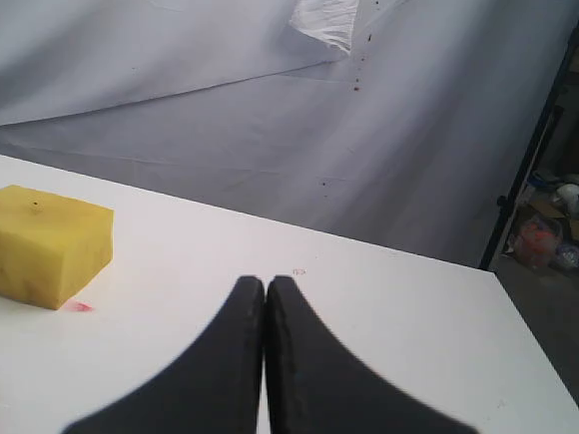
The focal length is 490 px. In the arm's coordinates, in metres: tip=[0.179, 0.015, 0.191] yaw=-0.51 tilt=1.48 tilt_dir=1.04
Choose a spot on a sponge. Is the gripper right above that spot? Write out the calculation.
Sponge: at (24, 244)
Going straight down, the gripper lands: below the image
Gap right in the image ~ -0.152 m
Gap up in the image ~ 0.241 m
Image right, in the arm's axes = (cos(yaw), sin(yaw)) = (cos(-0.51), sin(-0.51)) = (0.873, -0.488)
Image up, in the arm's axes = (-sin(yaw), cos(yaw)) = (0.488, 0.873)
Move = gap right * image right + gap up * image up = -0.152 * (0.873, -0.488) + 0.241 * (0.488, 0.873) = (-0.015, 0.285) m
Goal = tip + move = (0.179, 0.015) + (-0.015, 0.285) = (0.164, 0.300) m
Distance to move = sqrt((-0.015)**2 + 0.285**2) = 0.285 m
Lined up (within 0.02 m)? 0.285 >= 0.02, so no
